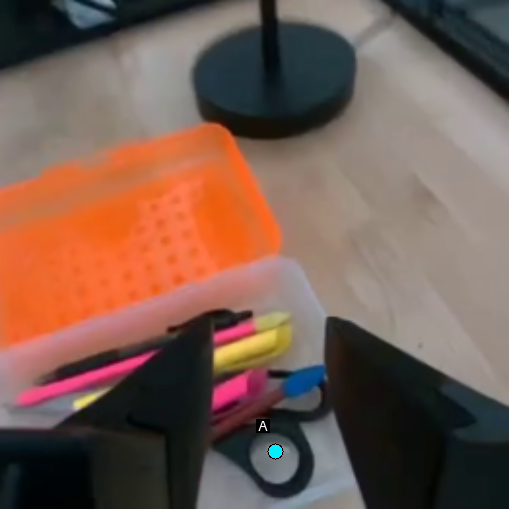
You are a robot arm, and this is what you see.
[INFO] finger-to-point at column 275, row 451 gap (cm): 16
